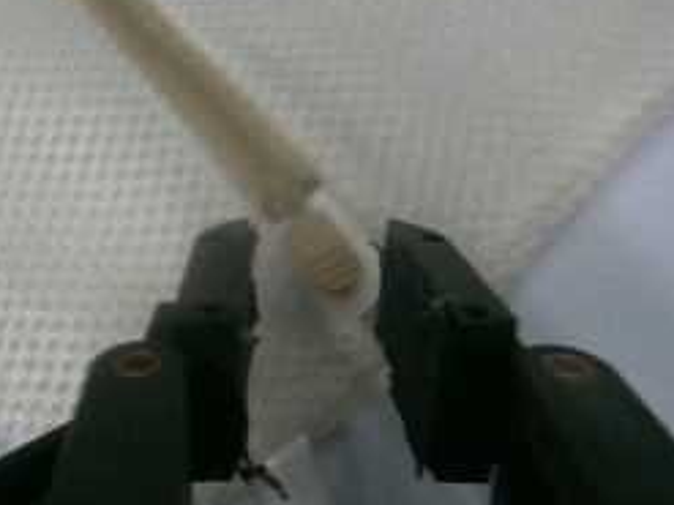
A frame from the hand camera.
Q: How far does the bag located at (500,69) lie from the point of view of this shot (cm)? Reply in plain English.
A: 15.5 centimetres, roughly.
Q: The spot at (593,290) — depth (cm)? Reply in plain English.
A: Somewhere near 14.6 centimetres.
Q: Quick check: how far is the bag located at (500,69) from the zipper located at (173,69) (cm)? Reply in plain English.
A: The distance is about 8.2 centimetres.
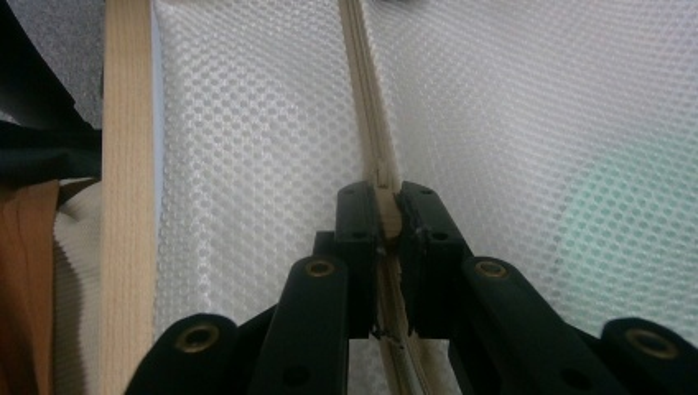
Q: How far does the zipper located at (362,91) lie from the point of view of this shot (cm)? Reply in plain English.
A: 13.4 centimetres, roughly.
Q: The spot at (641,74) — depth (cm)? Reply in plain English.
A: Somewhere near 15.4 centimetres.
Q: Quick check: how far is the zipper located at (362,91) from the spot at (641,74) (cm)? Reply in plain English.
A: The distance is about 12.4 centimetres.
